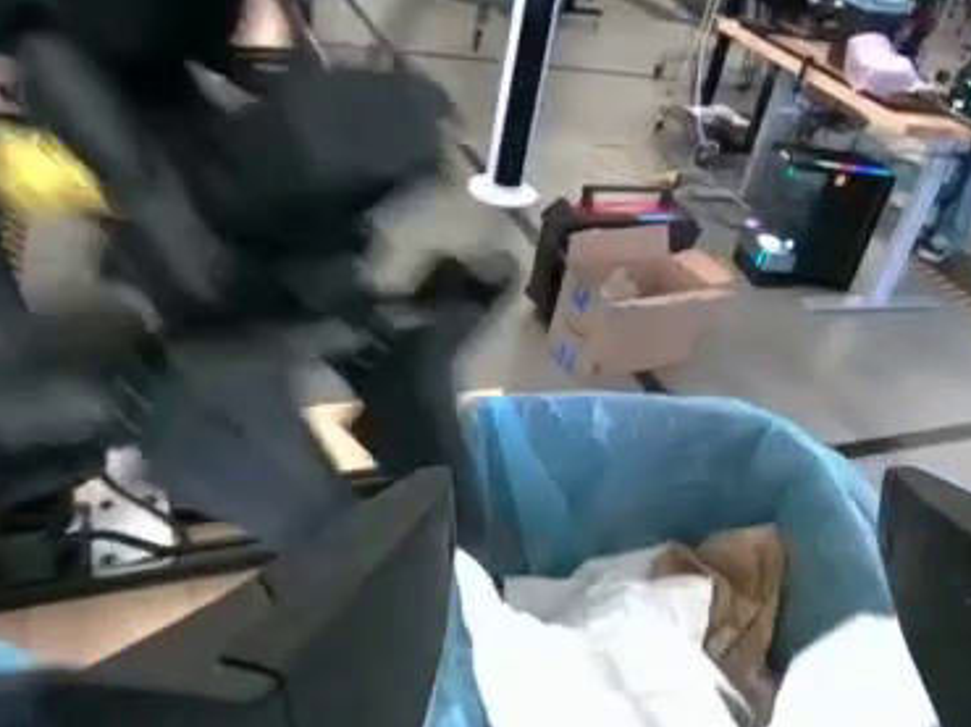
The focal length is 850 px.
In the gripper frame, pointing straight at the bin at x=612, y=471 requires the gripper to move down.
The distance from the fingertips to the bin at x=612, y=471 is 12.7 inches.
